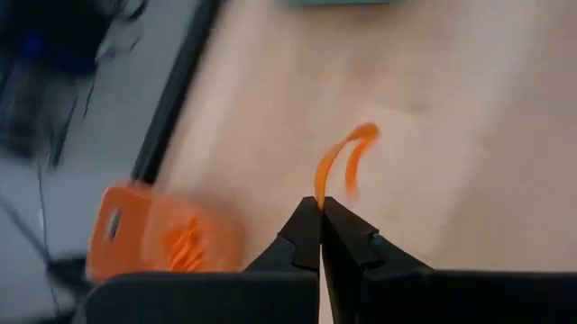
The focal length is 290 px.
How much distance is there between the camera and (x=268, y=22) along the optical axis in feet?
1.009

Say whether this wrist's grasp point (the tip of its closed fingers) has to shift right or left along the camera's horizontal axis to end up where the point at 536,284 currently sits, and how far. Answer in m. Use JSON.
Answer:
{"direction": "right", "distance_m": 0.019}

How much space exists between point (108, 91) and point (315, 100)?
2.116 m

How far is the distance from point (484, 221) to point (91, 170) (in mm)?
2232

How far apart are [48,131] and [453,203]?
2.811 meters

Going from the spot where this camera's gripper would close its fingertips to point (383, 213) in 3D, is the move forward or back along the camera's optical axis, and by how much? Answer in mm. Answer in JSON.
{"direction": "forward", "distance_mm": 122}

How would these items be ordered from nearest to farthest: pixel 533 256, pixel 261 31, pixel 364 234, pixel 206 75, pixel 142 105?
pixel 364 234 < pixel 533 256 < pixel 261 31 < pixel 206 75 < pixel 142 105

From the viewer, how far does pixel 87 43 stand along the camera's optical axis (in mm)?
1863

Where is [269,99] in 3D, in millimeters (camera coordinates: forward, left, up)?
(294, 22, 66)

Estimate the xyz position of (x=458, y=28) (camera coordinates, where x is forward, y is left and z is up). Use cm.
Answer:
(22.5, -13.0, 10.6)

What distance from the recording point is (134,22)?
188.1 cm

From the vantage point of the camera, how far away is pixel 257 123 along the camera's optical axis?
29.7 centimetres

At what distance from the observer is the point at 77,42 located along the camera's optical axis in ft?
6.020

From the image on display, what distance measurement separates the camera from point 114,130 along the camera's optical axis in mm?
1850

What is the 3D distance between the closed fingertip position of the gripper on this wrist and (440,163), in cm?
15.0

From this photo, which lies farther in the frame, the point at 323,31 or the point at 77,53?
the point at 77,53

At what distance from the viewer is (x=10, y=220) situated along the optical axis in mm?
2289

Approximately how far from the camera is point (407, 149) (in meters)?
0.230

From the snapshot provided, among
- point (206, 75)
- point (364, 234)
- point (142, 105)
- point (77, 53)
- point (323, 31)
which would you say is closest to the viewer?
point (364, 234)

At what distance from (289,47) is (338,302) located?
26.4cm

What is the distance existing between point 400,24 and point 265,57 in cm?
13.3

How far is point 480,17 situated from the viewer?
0.719 feet

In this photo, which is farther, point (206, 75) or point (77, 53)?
point (77, 53)

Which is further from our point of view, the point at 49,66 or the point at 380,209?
the point at 49,66

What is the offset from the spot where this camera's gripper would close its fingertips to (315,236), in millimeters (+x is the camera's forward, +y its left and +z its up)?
(-35, 4, 1)

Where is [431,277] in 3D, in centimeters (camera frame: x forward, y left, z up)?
(3.5, -1.7, -1.4)

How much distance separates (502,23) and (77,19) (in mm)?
2219
